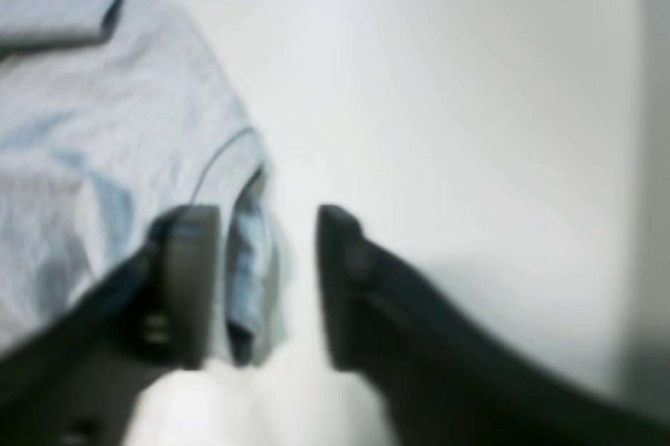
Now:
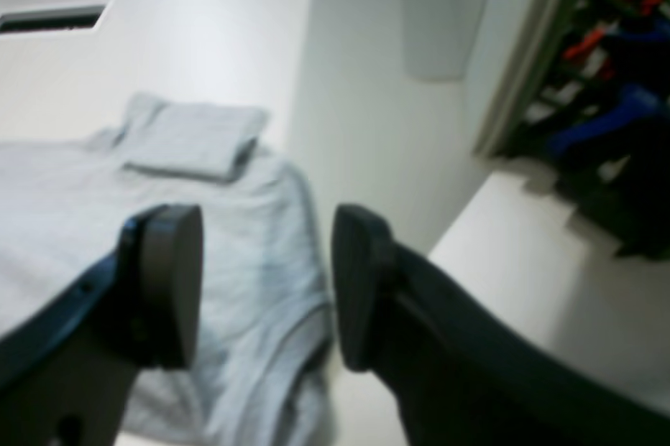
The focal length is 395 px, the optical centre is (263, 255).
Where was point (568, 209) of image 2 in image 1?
out of view
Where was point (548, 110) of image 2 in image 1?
out of view
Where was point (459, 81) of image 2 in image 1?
out of view
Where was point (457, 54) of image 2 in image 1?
out of view
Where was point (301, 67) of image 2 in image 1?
[628, 59]
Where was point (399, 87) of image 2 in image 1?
out of view
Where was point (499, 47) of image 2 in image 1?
out of view
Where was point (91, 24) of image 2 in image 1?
out of view
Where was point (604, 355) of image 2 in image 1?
out of view
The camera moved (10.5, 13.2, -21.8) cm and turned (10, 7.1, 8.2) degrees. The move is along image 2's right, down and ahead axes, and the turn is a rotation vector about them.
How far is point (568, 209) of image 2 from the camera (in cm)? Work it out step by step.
Match in image 1: out of view, so can't triangulate
Depth by eye ≈ 32.4 cm
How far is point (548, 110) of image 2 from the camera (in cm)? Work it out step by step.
Match in image 1: out of view, so can't triangulate
Depth by eye ≈ 35.1 cm
